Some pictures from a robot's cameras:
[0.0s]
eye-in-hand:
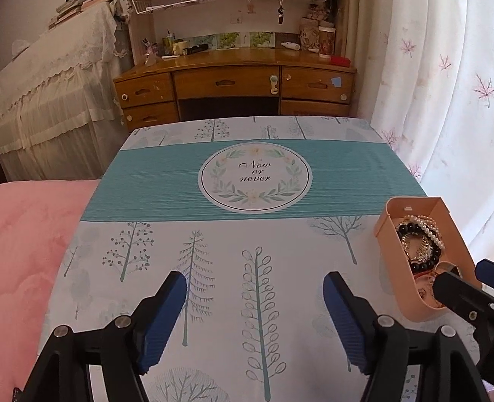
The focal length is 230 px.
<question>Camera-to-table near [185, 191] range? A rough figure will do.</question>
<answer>39 centimeters.</answer>
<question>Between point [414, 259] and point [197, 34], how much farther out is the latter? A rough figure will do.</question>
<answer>97 centimeters.</answer>
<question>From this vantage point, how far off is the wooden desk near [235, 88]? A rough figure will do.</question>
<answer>99 centimeters.</answer>
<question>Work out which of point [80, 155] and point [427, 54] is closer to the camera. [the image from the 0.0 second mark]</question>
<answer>Point [427, 54].</answer>
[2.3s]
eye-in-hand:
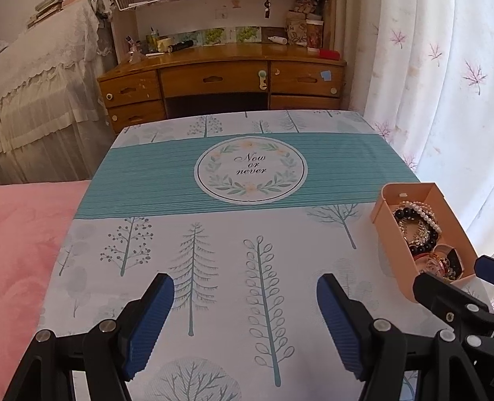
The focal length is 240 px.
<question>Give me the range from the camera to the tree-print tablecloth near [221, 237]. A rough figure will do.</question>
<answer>33 centimeters.</answer>
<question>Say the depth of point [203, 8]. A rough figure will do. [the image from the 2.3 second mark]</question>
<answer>115 centimeters.</answer>
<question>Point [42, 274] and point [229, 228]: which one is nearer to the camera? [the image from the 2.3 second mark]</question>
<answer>Point [229, 228].</answer>
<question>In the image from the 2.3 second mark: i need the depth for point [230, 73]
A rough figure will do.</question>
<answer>97 centimeters.</answer>
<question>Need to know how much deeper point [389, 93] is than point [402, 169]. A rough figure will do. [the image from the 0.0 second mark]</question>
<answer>19 centimeters.</answer>
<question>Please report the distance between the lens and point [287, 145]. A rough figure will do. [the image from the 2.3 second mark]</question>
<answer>49 centimeters.</answer>
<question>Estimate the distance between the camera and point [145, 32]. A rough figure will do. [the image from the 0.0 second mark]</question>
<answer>109 centimeters.</answer>
